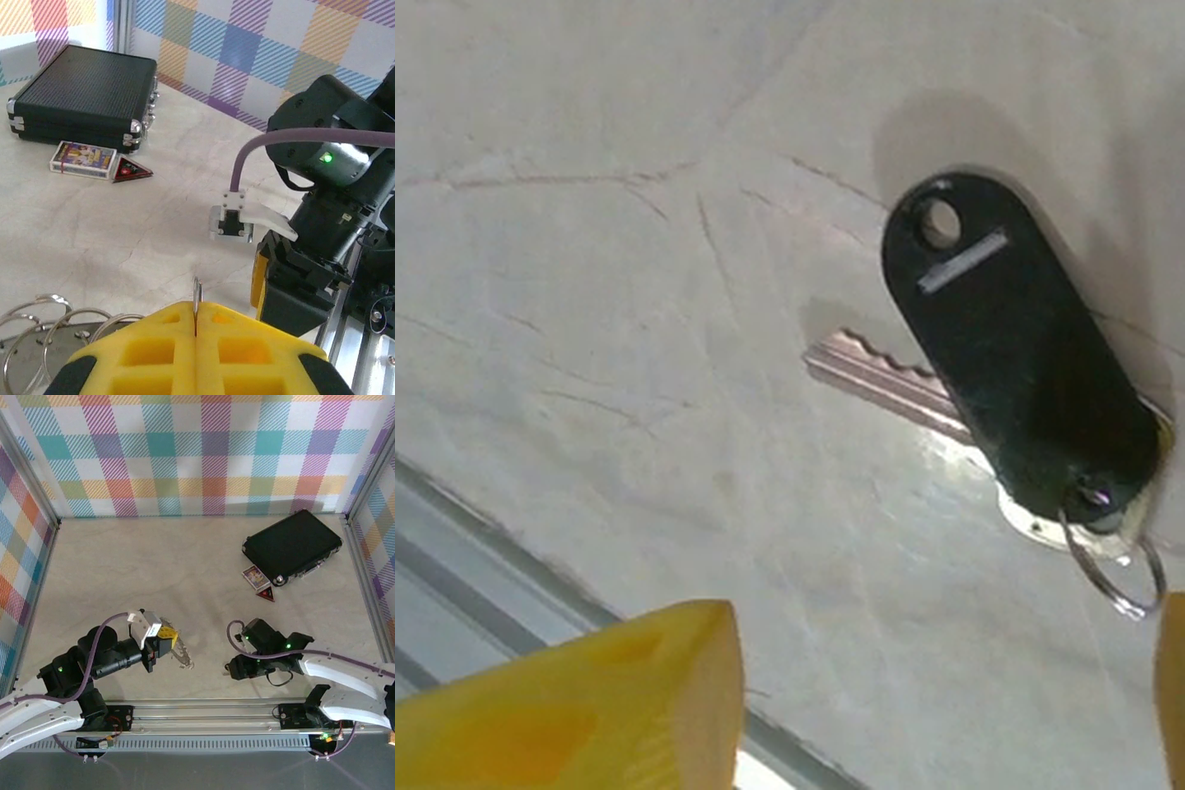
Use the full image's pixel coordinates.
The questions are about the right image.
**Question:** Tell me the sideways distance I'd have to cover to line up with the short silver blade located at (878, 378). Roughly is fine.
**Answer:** Left: 9 millimeters.

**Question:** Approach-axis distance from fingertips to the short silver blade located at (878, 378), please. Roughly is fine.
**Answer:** Roughly 47 millimeters.

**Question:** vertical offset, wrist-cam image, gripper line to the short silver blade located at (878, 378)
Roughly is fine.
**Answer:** Up: 3 millimeters.

